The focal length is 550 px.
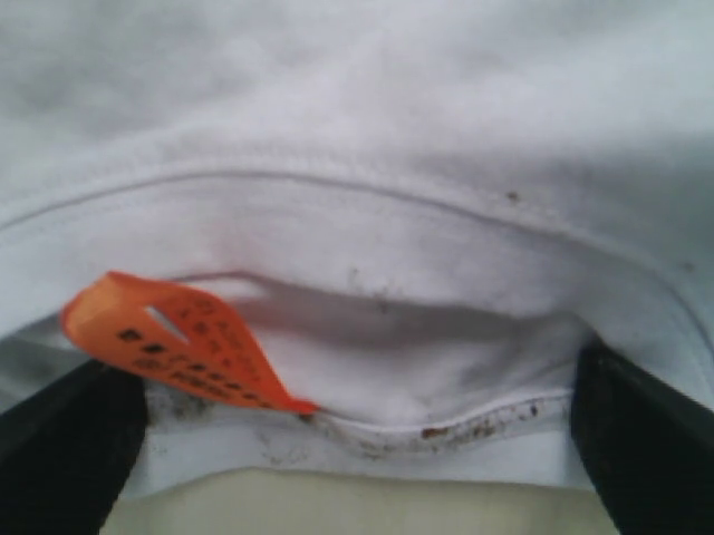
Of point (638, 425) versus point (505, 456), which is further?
point (505, 456)

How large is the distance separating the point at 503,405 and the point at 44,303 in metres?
0.09

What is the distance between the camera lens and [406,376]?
11.5 centimetres

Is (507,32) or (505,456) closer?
(507,32)

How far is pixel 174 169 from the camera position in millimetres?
95

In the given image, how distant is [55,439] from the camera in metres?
0.09

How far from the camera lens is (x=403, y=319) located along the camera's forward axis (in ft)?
0.35

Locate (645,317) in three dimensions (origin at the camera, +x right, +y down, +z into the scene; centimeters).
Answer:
(5.5, 1.4, 10.6)

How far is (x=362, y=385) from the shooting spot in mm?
114

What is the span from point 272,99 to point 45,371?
0.242 feet

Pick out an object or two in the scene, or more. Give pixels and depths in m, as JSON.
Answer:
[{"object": "collar", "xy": [368, 223], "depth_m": 0.097}]

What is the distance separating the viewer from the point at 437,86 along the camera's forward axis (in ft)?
0.29

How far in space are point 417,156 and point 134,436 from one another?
0.267ft

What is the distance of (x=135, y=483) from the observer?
0.414ft

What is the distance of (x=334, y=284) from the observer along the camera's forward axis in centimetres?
10.0

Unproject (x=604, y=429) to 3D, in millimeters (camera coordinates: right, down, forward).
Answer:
(48, 36, 107)

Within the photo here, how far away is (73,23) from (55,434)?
0.06 meters

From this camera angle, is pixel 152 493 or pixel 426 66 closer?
pixel 426 66
